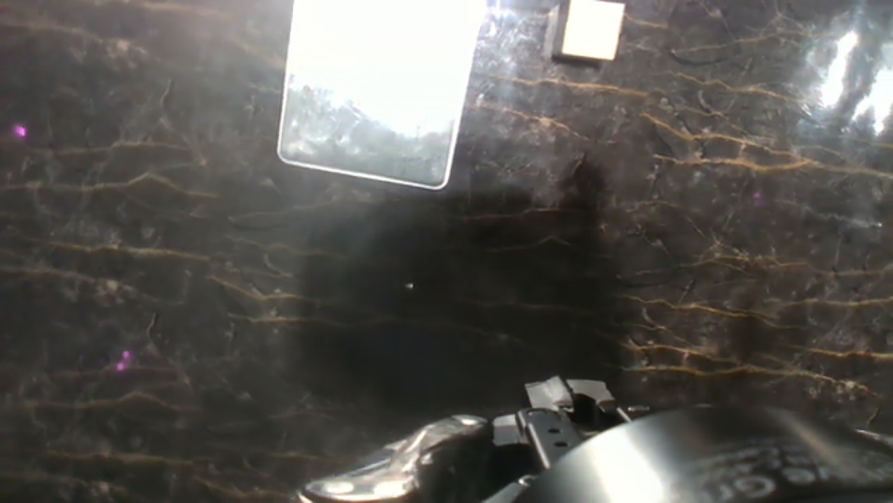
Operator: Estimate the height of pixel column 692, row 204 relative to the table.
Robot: ~0.0 centimeters
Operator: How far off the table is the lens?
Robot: ~40.2 centimeters
